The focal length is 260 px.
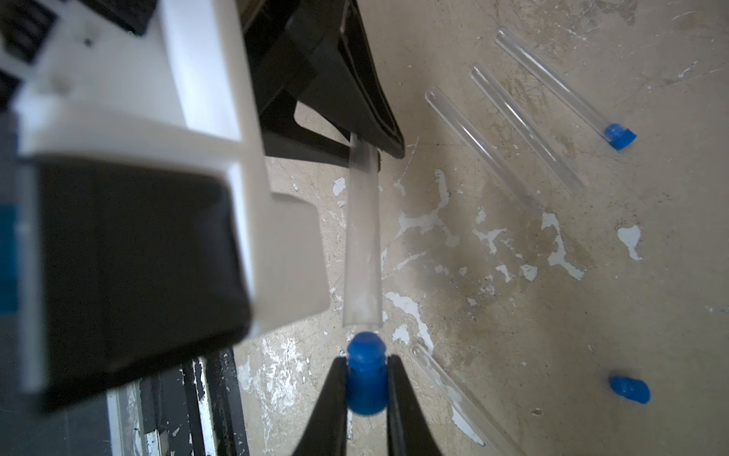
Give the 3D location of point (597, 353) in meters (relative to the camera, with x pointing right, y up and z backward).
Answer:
(0.206, -0.103, -0.224)

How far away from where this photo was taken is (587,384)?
0.221 meters

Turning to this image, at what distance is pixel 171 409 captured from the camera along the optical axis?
0.228 meters

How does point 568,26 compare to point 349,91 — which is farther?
point 568,26

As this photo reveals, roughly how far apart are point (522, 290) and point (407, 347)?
0.115m

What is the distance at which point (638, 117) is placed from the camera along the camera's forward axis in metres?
0.248

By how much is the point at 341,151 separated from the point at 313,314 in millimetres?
92

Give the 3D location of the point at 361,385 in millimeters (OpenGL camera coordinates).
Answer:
(-1, -48, -82)

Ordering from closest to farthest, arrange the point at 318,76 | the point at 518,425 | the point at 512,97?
the point at 318,76 < the point at 518,425 < the point at 512,97

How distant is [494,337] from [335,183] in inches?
7.74

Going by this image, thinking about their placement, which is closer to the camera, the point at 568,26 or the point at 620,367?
the point at 620,367

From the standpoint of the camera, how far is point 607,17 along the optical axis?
0.262 m

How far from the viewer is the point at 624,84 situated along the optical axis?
25.3cm

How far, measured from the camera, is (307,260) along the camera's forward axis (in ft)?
0.189

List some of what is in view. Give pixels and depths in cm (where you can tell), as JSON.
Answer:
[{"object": "blue stopper", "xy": [365, 379], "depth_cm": 8.3}, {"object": "loose stopper", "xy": [630, 388], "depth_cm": 20.8}, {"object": "clear tube", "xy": [361, 236]}]

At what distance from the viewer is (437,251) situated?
239 mm

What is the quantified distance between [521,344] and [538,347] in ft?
0.049

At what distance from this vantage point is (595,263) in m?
0.233
